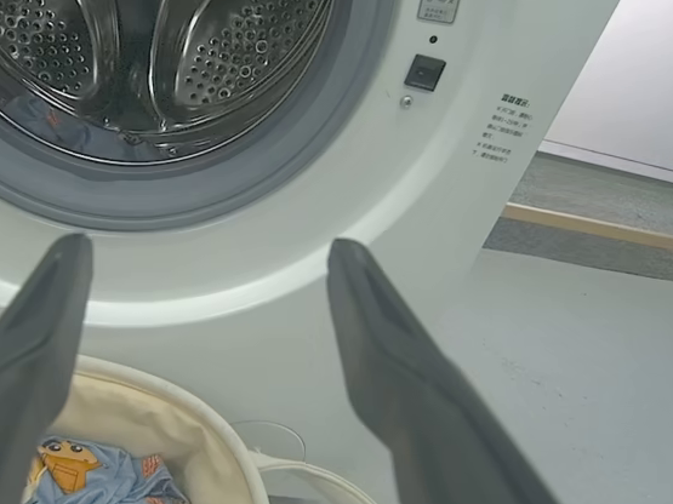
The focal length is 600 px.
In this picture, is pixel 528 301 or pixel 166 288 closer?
pixel 166 288

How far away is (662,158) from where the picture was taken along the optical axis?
1678 millimetres

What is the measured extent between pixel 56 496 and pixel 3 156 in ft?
0.821

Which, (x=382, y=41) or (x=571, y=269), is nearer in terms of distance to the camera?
(x=382, y=41)

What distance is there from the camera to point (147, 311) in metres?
0.466

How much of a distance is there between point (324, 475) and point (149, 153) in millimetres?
277

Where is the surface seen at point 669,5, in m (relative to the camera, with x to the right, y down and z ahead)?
(0.736, -0.551, 1.416)

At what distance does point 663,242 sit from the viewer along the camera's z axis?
145.1cm

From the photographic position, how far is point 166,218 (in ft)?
1.400

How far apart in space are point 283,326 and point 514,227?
0.965 m

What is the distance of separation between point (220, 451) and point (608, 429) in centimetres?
75.2

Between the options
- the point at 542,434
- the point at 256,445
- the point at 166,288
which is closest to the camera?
the point at 166,288

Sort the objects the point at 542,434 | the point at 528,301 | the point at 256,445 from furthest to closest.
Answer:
the point at 528,301 → the point at 542,434 → the point at 256,445

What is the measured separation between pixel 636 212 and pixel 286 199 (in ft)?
4.086

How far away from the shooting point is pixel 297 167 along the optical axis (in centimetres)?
42.4

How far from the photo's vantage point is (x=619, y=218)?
141.2 centimetres

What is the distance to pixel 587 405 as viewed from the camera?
1046 millimetres

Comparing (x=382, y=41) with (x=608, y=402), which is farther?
(x=608, y=402)

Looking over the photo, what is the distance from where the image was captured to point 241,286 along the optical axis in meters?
0.474

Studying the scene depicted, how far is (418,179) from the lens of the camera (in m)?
0.437

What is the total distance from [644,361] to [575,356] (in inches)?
6.08

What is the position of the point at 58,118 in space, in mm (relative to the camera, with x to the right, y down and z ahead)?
(-199, -95, 401)

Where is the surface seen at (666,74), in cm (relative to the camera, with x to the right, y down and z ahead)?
(77.2, -42.4, 152.7)
